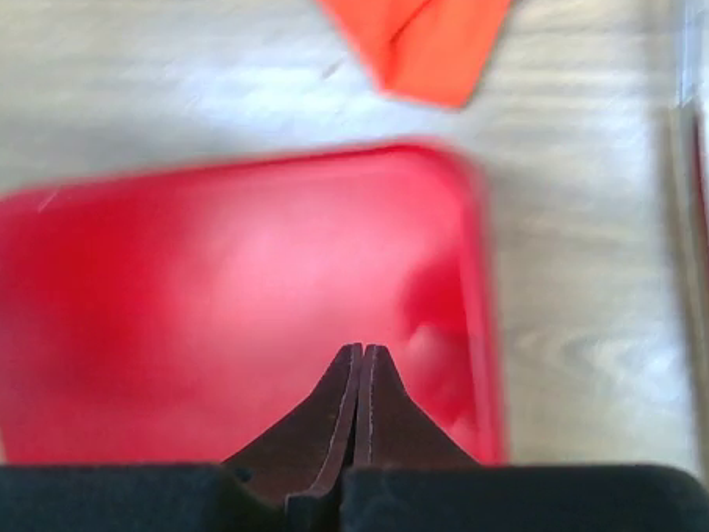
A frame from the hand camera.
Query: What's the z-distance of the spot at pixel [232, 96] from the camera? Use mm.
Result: 257 millimetres
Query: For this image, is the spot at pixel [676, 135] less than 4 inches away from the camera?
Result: no
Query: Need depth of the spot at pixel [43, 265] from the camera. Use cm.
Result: 21.0 centimetres
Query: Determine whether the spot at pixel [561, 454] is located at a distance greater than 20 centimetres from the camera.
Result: yes
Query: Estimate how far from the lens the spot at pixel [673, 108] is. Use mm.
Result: 212 millimetres
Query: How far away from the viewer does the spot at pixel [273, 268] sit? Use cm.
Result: 18.9 centimetres
